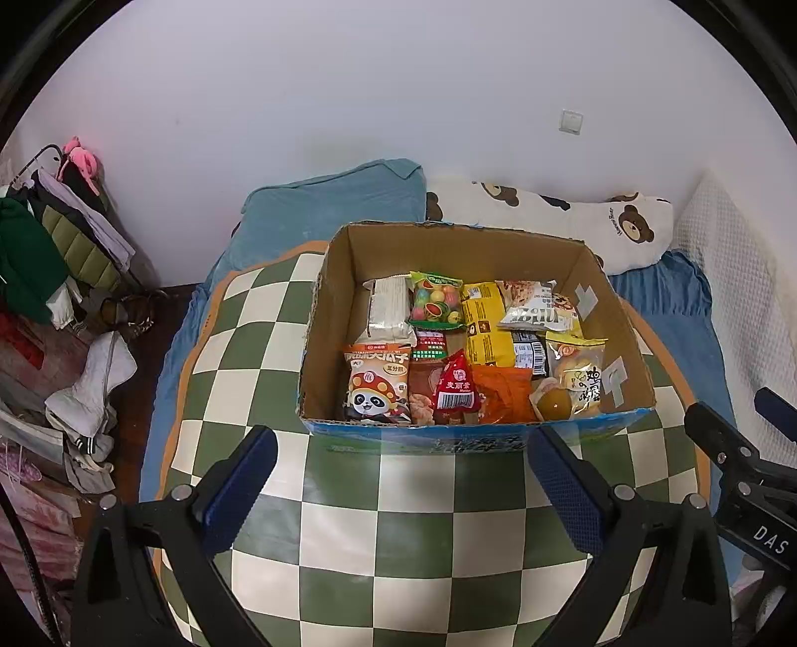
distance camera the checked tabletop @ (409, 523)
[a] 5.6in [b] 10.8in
b
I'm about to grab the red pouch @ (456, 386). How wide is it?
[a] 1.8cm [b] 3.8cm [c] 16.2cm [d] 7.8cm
b
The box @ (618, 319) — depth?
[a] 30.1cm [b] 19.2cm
a
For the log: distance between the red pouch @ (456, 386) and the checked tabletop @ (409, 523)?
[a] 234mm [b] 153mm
b
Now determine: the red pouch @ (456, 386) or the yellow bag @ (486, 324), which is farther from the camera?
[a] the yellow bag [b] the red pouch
a
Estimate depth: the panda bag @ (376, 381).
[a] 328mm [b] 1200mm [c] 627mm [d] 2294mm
a
